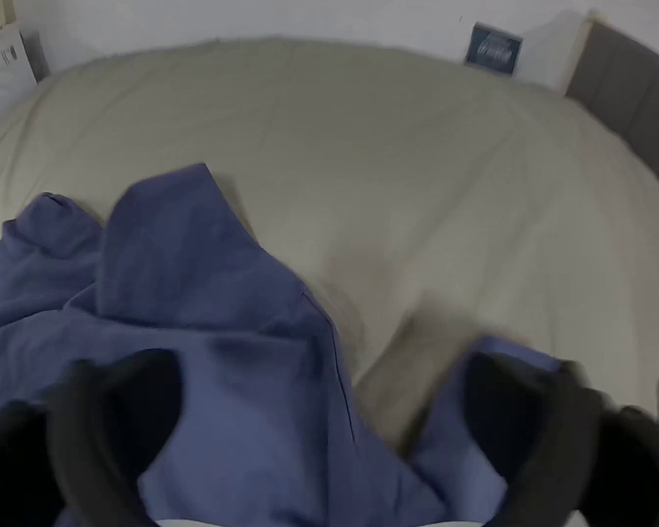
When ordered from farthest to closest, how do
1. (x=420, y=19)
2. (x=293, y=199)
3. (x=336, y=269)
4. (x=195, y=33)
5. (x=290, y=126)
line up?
(x=195, y=33), (x=420, y=19), (x=290, y=126), (x=293, y=199), (x=336, y=269)

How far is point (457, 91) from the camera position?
0.395 metres

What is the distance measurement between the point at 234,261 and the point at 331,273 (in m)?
0.071

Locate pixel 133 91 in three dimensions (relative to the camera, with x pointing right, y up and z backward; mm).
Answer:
(-347, 291, -343)

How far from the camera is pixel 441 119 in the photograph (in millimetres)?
327

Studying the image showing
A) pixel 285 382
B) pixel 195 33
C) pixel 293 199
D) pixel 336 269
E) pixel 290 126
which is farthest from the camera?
pixel 195 33

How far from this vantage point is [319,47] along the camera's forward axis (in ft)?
1.605

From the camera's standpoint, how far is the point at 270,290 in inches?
8.40

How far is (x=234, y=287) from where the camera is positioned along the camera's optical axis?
0.691 ft

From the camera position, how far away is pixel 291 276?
20.3 centimetres

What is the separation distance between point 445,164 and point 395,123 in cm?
8.7

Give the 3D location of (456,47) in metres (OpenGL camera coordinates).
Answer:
(0.398, 0.637, -0.612)

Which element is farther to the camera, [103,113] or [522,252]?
[103,113]

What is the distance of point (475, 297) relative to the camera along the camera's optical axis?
19.5 centimetres

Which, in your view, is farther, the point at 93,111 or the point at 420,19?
the point at 420,19

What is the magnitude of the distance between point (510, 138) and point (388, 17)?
58.3cm

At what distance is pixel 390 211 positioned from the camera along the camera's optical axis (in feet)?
0.759

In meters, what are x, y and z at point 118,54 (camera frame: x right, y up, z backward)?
(-0.644, 0.609, -0.509)

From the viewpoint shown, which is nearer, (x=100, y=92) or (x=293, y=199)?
(x=293, y=199)

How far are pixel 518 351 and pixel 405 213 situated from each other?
0.152 metres

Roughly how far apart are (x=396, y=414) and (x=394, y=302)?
0.075 metres

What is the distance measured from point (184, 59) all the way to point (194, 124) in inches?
13.19

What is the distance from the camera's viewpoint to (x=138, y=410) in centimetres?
7.1
